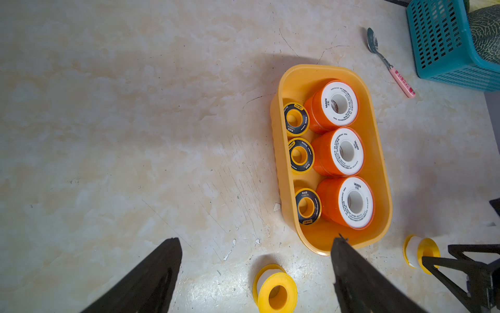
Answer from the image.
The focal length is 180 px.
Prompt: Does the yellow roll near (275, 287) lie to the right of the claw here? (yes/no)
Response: Yes

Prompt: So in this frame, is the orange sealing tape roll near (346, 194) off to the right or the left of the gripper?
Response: right

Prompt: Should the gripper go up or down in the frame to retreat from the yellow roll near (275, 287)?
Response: up

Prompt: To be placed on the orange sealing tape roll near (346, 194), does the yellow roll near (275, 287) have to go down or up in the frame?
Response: up

